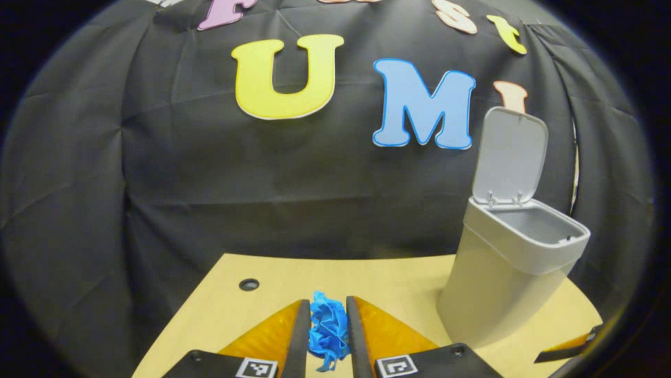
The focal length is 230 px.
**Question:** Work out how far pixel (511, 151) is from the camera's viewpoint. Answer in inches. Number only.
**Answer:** 13.2

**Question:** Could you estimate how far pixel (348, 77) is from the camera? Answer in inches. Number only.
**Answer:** 23.5

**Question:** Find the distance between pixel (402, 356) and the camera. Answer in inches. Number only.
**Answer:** 2.4

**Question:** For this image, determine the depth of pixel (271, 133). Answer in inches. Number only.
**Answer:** 24.6

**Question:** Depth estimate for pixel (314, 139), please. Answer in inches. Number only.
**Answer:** 24.9

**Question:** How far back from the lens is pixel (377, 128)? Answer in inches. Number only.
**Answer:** 25.1

